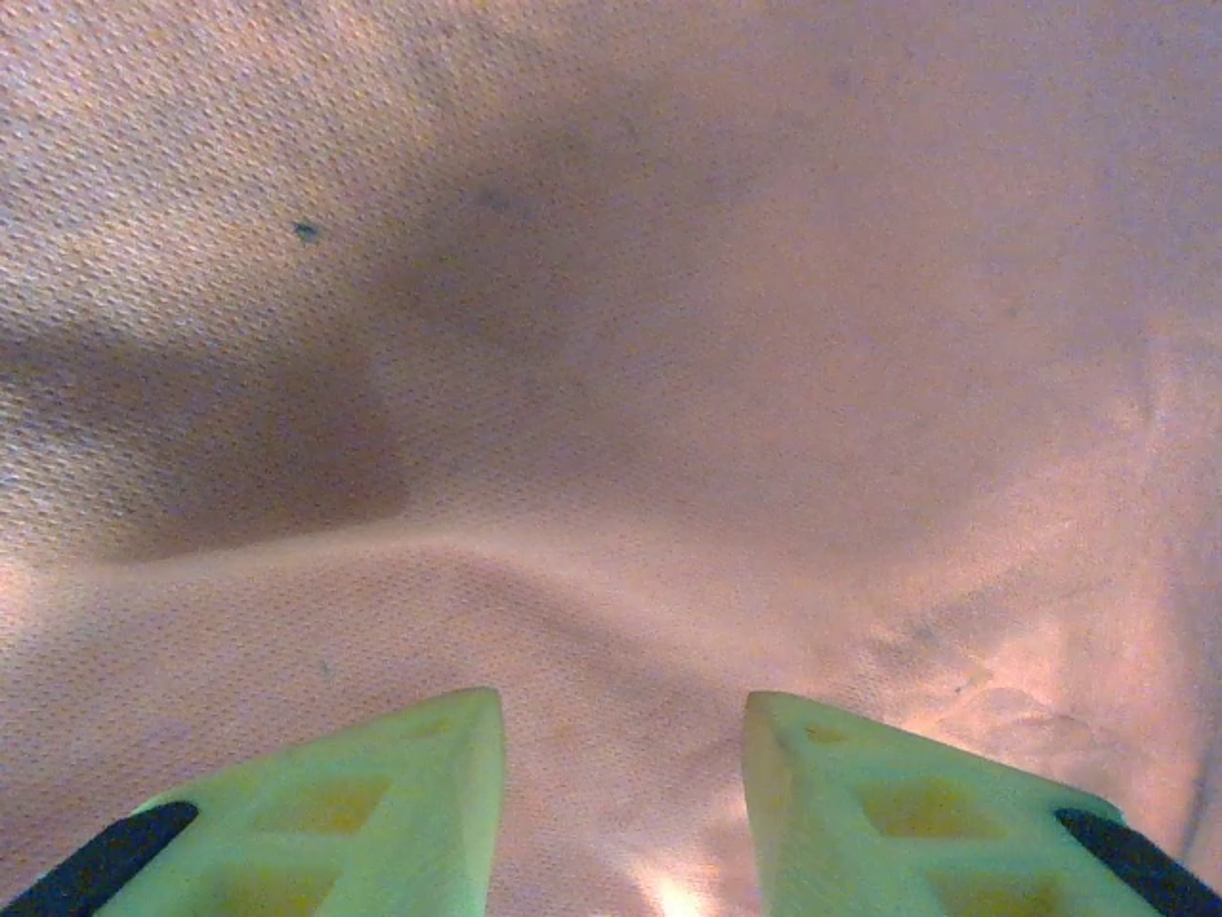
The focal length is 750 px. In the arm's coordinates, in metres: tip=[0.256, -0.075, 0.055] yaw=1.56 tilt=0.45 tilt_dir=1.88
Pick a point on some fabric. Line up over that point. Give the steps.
Fabric: at (631, 363)
Where the gripper would land: (515, 571)
Offset right in the picture ~ 0.022 m
Offset up in the picture ~ 0.036 m
Picture right, in the arm's axes = (cos(yaw), sin(yaw)) = (cos(1.56), sin(1.56)) = (0.011, 1.000)
Picture up, in the arm's axes = (-sin(yaw), cos(yaw)) = (-1.000, 0.011)
Move = offset right * picture right + offset up * picture up = 0.022 * (0.011, 1.000) + 0.036 * (-1.000, 0.011) = (-0.036, 0.022) m
Goal = tip + move = (0.256, -0.075) + (-0.036, 0.022) = (0.220, -0.053) m
Distance to move = sqrt((-0.036)**2 + 0.022**2) = 0.042 m
Lined up already (within 0.02 m)? 0.042 >= 0.02, so no
